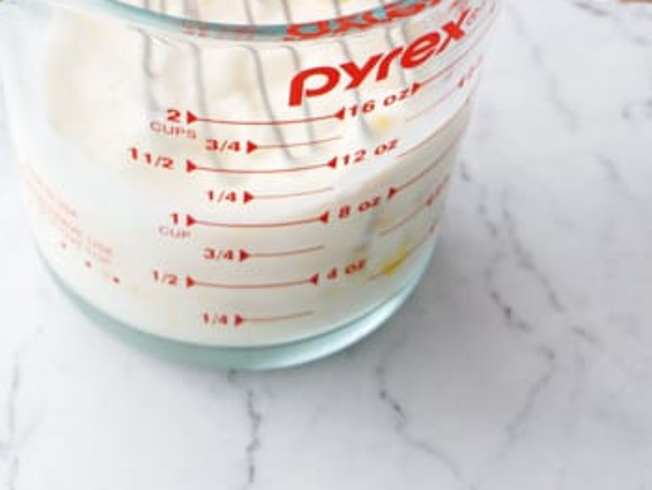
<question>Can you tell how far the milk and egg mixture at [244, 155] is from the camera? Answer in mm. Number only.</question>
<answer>655</answer>
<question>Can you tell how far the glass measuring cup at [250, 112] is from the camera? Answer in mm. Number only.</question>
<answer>667</answer>
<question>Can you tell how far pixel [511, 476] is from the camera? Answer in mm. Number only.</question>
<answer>683</answer>
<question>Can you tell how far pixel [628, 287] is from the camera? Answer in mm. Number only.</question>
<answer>720</answer>
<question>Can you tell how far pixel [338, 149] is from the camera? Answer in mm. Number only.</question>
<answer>658</answer>
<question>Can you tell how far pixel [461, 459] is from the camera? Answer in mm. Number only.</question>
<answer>686</answer>
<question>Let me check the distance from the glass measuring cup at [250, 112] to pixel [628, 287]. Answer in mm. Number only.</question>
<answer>114</answer>
